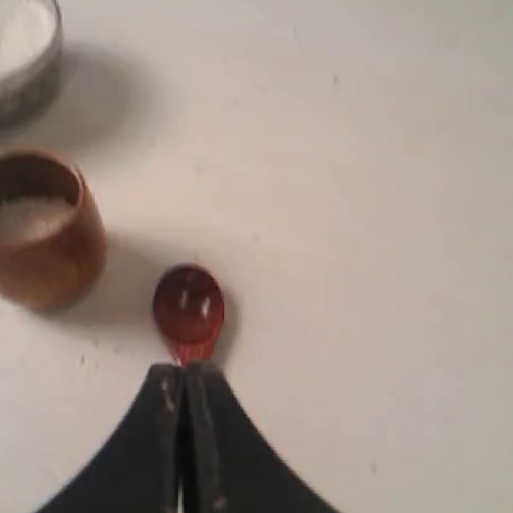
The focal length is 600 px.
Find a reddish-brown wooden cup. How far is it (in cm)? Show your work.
Location: (40, 273)
Endpoints: (1, 156), (61, 305)
Apparent size = sqrt((61 - 1)^2 + (305 - 156)^2) = 161 px
Actual size ≈ 8.8 cm
Distance = focal length * actual size / apparent size = 600 * 8.8 / 161 = 32.8 cm
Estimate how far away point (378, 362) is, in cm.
33.6
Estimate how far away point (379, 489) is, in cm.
30.0
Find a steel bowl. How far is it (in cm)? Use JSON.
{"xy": [0, 100], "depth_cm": 40.0}
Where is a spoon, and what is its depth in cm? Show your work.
Location: (187, 297)
Endpoints: (154, 314), (223, 314)
Apparent size = 223 - 154 = 69 px
Actual size ≈ 3.9 cm
Distance = focal length * actual size / apparent size = 600 * 3.9 / 69 = 33.9 cm
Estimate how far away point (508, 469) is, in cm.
30.5
